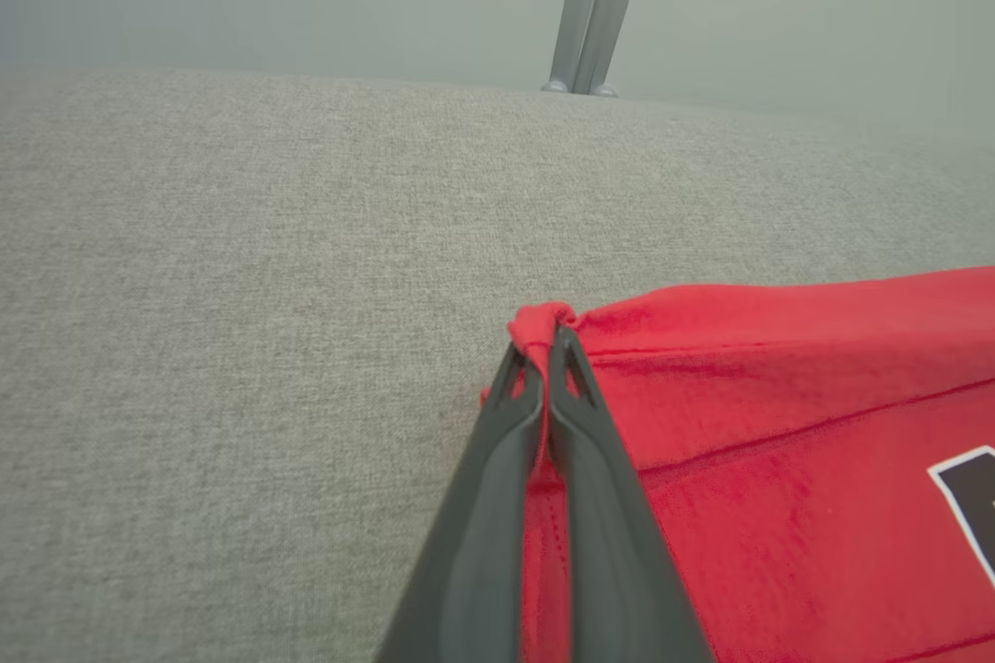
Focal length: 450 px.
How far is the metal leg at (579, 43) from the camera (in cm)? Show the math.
True span ≈ 7.3 cm
Endpoints: (557, 40), (614, 50)
Span in the image = √((614 − 557)² + (50 − 40)²) = 58 px
Distance = focal length × true span ÷ span in the image = 450 × 7.3 ÷ 58 = 56.6 cm
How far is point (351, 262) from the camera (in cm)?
15.8
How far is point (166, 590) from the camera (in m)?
0.096
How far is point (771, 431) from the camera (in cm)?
13.9
